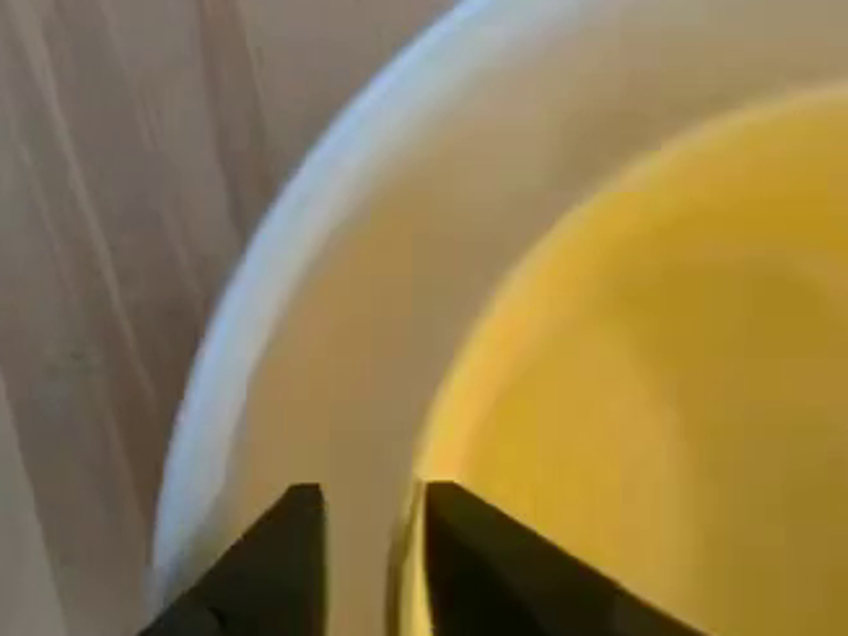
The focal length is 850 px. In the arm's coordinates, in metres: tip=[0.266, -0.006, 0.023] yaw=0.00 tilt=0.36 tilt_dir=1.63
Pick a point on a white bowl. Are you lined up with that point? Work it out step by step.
White bowl: pixel (315, 346)
Spot straight below the gripper: (388, 518)
Gap right in the image ≈ -0.009 m
Gap up in the image ≈ 0.022 m
Image right, in the arm's axes = (cos(yaw), sin(yaw)) = (cos(0.00), sin(0.00)) = (1.000, 0.000)
Image up, in the arm's axes = (-sin(yaw), cos(yaw)) = (0.000, 1.000)
Move = gap right * image right + gap up * image up = -0.009 * (1.000, 0.000) + 0.022 * (0.000, 1.000) = (-0.009, 0.022) m
Target = tip + move = (0.266, -0.006) + (-0.009, 0.022) = (0.257, 0.016) m
Distance to move = sqrt((-0.009)^2 + 0.022^2) = 0.024 m
Lined up (within 0.02 m)? 0.024 >= 0.02, so no
